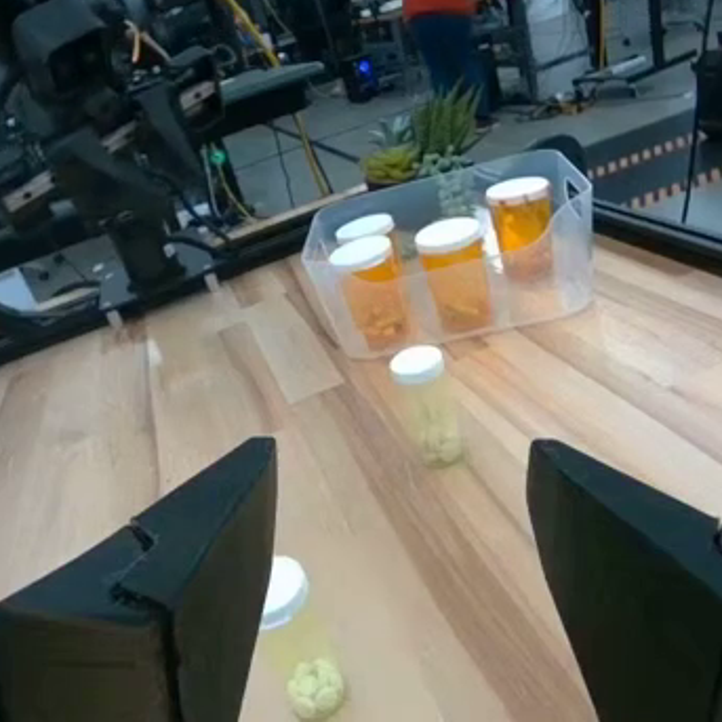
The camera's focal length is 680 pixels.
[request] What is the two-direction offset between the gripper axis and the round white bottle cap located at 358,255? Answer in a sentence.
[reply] The alignment correction needed for the round white bottle cap located at 358,255 in the end effector's frame is 3 millimeters to the left and 53 millimeters down.
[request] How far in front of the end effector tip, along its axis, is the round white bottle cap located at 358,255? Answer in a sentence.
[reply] Along the gripper's pointing direction, the round white bottle cap located at 358,255 lies ahead of the fingertips by 375 millimeters.
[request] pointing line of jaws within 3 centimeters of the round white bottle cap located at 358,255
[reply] no
